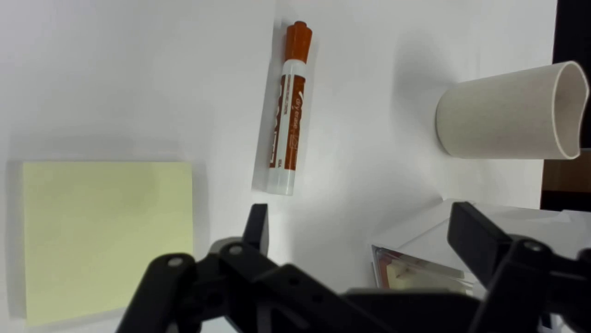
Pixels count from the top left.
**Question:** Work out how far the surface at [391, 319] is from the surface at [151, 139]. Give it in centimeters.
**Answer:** Straight line: 16.0 centimeters.

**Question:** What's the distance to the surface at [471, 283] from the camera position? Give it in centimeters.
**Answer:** The surface at [471, 283] sits about 21.8 centimeters away.

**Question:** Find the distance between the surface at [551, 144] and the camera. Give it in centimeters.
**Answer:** I'd estimate 26.4 centimeters.

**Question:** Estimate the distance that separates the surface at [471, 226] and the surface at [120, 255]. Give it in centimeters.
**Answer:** They're about 17.0 centimeters apart.

